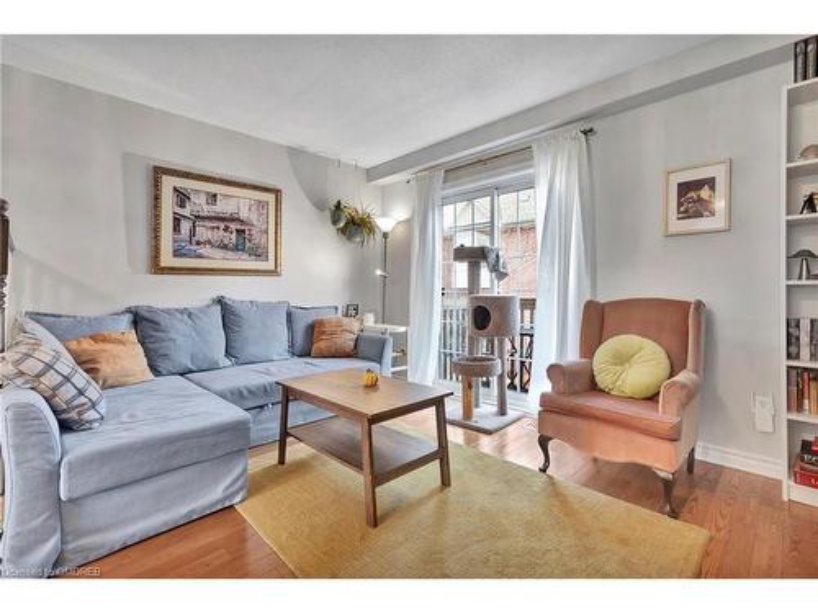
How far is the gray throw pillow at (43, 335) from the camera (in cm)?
218.2
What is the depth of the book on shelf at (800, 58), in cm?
193.1
